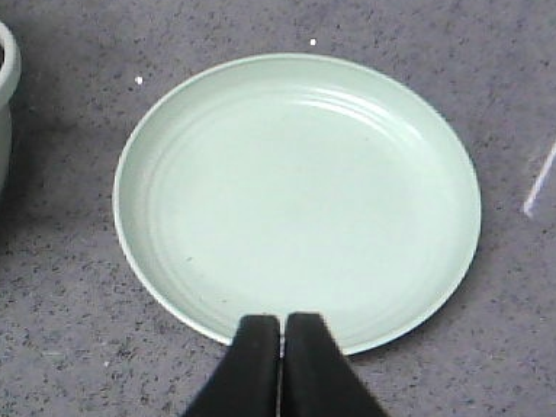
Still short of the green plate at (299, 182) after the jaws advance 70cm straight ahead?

No.

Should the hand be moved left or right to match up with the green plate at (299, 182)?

That's right.

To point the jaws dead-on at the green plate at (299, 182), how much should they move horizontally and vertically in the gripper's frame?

The gripper should go 1.1cm to the right and 7.4cm down.

